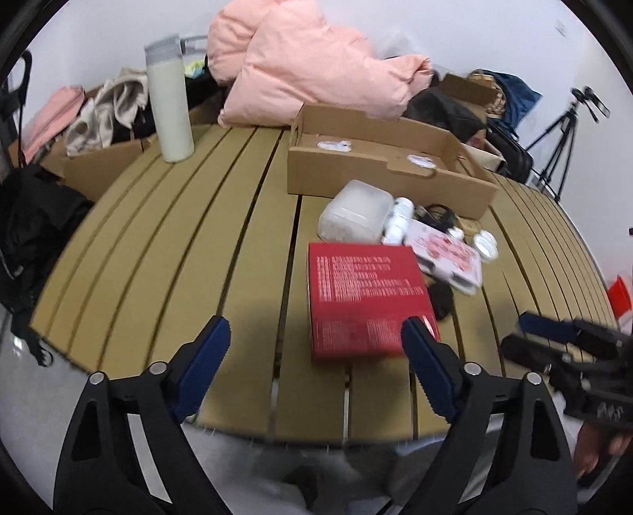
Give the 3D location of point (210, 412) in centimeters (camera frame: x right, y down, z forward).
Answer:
(-8.2, 12.5, 14.8)

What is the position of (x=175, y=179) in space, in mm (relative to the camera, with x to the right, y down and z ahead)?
(-218, -114, 326)

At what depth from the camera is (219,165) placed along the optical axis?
0.354 metres

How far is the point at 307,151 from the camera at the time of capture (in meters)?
0.264

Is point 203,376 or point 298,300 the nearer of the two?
point 203,376

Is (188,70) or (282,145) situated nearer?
(282,145)

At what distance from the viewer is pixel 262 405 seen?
15.9 centimetres

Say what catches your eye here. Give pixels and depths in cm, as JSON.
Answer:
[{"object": "red box", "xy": [368, 297], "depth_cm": 18.9}, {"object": "white bottle", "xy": [170, 107], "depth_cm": 28.6}, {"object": "cardboard tray", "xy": [388, 174], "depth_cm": 28.6}, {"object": "slatted table", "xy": [158, 253], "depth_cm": 23.7}]

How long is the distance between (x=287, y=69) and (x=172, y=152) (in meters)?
0.258

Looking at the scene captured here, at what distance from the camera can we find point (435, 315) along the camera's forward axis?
0.201 meters

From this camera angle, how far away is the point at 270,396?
0.164 metres

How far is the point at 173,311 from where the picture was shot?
0.198 m

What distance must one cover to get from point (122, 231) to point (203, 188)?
13.4cm

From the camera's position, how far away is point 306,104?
1.305ft

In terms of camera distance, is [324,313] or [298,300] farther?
[298,300]

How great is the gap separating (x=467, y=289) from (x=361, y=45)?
80.1 cm

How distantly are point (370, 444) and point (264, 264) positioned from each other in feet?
0.640

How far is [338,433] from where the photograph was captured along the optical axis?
5.87 inches
